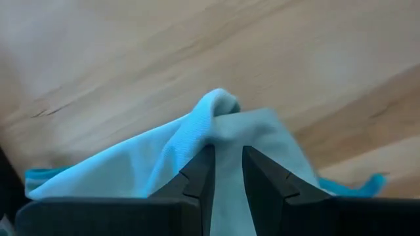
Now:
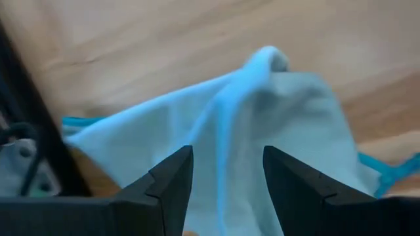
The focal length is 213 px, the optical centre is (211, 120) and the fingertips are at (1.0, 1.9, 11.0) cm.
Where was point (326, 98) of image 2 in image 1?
[278, 132]
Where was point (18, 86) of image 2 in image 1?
out of view
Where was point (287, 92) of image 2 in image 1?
[235, 134]
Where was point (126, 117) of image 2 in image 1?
[88, 166]
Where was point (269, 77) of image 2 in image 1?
[213, 123]
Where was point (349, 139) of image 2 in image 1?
[307, 167]
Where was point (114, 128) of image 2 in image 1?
[78, 178]
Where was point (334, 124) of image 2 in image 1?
[290, 155]
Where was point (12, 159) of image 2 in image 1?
out of view
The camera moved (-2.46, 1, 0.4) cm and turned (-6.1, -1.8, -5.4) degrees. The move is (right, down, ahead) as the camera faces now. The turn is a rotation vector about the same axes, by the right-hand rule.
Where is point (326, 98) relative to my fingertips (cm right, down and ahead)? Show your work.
Match in image 1: (278, 132)
Lens distortion: small
Without the rotation = (278, 132) rotated by (6.1, 1.8, 5.4) degrees = (285, 116)
Parallax in x = 285 - 326 = -41 px
Pixels from centre = 285 - 211 = 74 px
Depth = (focal length · move right - pixels from centre · move ahead) / parallax = (213 · (-2.46) - 74 · 0.4) / (-41) = (-523.98 - 29.6) / (-41) = -553.58 / (-41) = 13.5 cm
Right of the camera = (x - centre x) · depth / focal length = (326 - 211) · 13.5 / 213 = 7.3 cm
Down from the camera = (y - centre y) · depth / focal length = (98 - 120) · 13.5 / 213 = -1.4 cm
From the fingertips = (right, down, depth) - fingertips = (7.3, -1.4, 13.5) - (1.0, 1.9, 11.0) = (6.3, -3.3, 2.5) cm
Is that point where the fingertips would close? no
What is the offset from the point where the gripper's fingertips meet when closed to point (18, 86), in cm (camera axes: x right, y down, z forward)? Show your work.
Match in image 1: out of view, so can't triangulate
Depth by eye ≈ 16.9 cm
Right of the camera ≈ -15.5 cm
Down from the camera ≈ -2.7 cm
From the fingertips = (right, down, depth) - fingertips = (-15.5, -2.7, 16.9) - (1.0, 1.9, 11.0) = (-16.5, -4.6, 5.9) cm
Is that point where the fingertips would close? no
